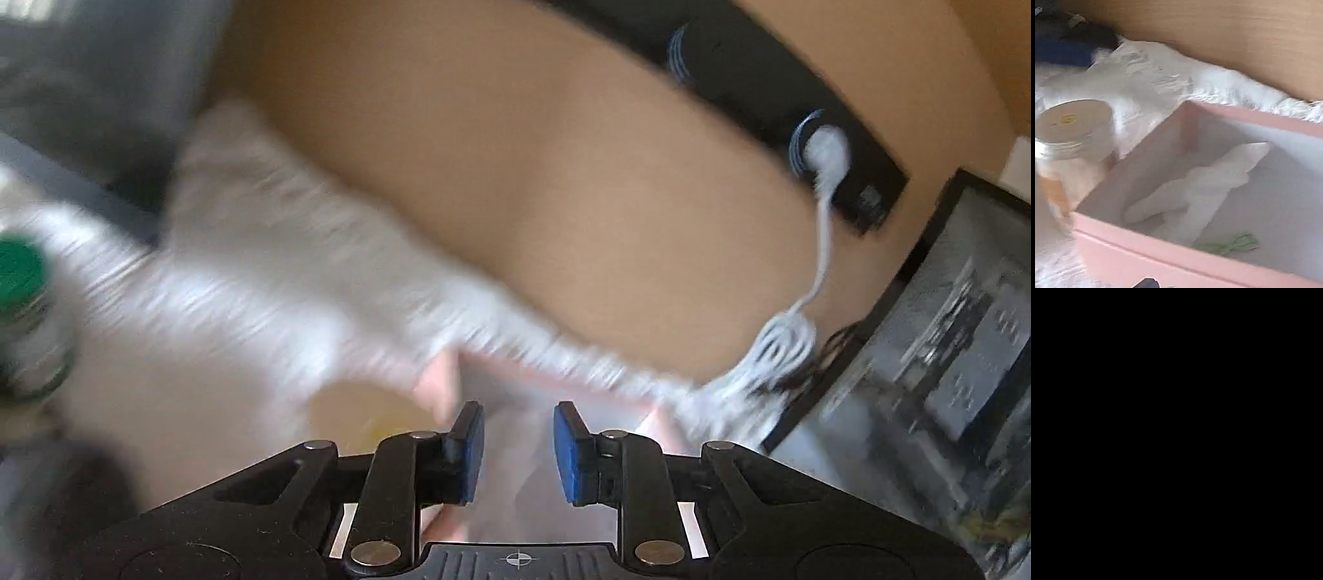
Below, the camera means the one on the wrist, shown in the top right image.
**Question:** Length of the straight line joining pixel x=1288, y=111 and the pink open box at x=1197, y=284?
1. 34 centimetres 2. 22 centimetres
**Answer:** 2

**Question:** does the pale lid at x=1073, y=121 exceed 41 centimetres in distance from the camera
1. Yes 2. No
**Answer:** 2

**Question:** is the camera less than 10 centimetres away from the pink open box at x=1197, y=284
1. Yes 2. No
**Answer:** 2

